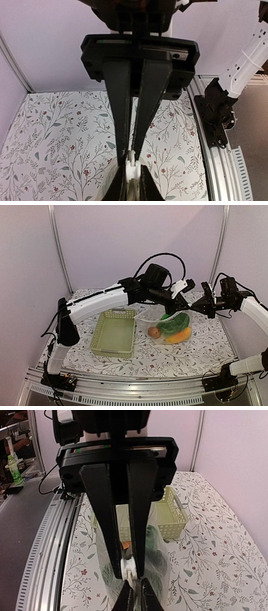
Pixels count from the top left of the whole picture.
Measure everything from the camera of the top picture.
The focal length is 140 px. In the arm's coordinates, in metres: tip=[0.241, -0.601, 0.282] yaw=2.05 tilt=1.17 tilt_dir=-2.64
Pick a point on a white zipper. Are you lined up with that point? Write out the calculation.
White zipper: pixel (131, 164)
Spot straight below the gripper: (133, 171)
Gap right in the image ≈ 0.000 m
Gap up in the image ≈ 0.002 m
Image right, in the arm's axes = (cos(yaw), sin(yaw)) = (cos(2.05), sin(2.05)) = (-0.461, 0.887)
Image up, in the arm's axes = (-sin(yaw), cos(yaw)) = (-0.887, -0.461)
Move = gap right * image right + gap up * image up = 0.000 * (-0.461, 0.887) + 0.002 * (-0.887, -0.461) = (-0.002, -0.001) m
Goal = tip + move = (0.241, -0.601) + (-0.002, -0.001) = (0.239, -0.602) m
Length of the move = sqrt((-0.002)^2 + (-0.001)^2) = 0.002 m
Lined up (within 0.02 m)? 0.002 < 0.02, so yes
